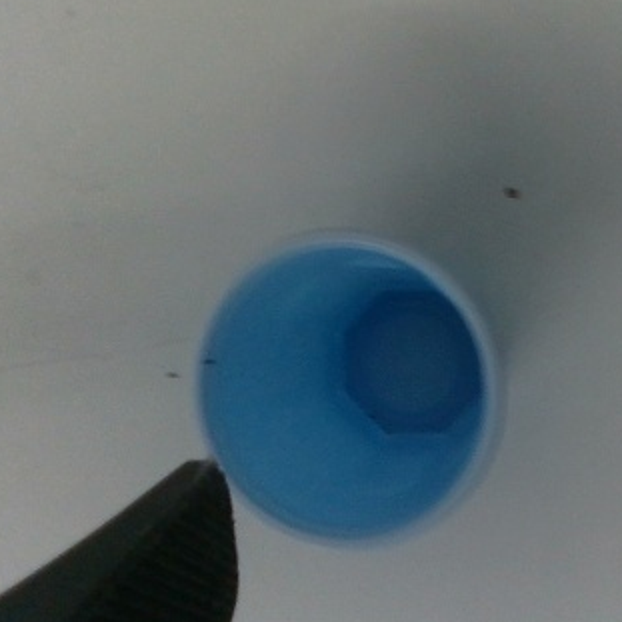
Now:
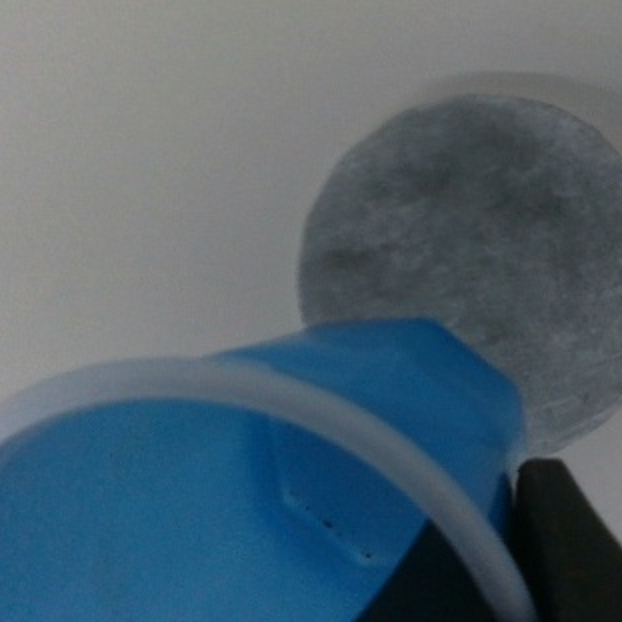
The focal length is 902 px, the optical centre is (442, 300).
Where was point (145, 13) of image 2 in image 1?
out of view
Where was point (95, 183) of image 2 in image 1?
out of view
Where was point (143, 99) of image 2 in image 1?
out of view
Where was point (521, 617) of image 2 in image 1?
on the gripper
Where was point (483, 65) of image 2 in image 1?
out of view
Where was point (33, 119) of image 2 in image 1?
out of view
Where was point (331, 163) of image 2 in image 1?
out of view
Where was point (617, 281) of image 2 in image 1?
out of view
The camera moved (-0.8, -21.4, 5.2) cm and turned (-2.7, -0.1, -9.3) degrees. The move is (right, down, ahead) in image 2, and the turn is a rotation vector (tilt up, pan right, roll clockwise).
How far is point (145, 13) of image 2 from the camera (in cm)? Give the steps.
Same point in image 1: out of view, so can't triangulate
Estimated depth ~ 23.3 cm
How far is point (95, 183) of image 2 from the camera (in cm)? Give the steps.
Same point in image 1: out of view, so can't triangulate
Estimated depth ~ 23.4 cm
